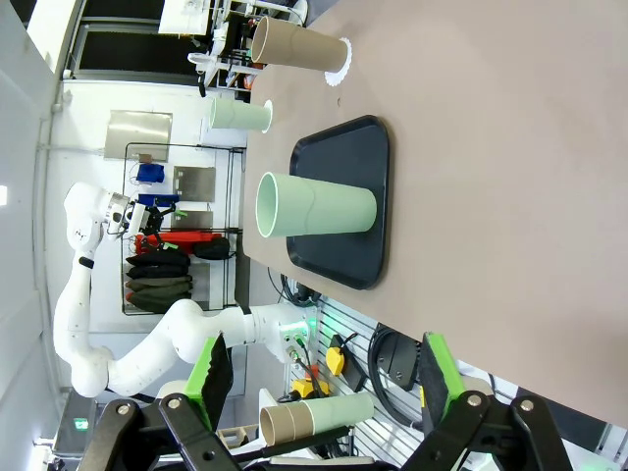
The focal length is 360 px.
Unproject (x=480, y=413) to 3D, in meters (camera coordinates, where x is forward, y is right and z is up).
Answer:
(0.090, 0.049, -0.050)

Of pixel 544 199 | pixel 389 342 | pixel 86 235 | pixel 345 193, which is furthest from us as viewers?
pixel 86 235

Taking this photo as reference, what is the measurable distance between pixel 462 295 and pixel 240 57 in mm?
3136

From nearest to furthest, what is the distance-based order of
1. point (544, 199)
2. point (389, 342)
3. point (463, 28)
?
point (544, 199) → point (463, 28) → point (389, 342)

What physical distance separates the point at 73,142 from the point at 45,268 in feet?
5.10

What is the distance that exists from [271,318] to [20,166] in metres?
3.33

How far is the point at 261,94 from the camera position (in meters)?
1.00

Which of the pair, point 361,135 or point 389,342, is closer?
point 361,135

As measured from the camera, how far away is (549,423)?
8.0 cm

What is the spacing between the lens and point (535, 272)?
0.943ft

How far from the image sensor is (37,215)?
3140 mm

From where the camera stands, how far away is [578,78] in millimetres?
230

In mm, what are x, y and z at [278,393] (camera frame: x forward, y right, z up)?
(3300, -378, -1466)

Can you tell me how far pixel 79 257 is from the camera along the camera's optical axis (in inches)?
31.95

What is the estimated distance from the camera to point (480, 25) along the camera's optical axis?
0.32m

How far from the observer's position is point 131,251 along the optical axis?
3869 millimetres

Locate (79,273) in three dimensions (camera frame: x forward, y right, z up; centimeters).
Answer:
(81.1, -64.0, -7.4)

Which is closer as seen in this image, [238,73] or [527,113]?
[527,113]

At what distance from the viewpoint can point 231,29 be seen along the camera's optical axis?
2686 millimetres

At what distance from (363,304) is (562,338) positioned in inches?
12.64

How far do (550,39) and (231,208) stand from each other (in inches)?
168.76

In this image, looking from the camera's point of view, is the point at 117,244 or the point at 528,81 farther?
the point at 117,244

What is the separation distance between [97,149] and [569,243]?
4.51m
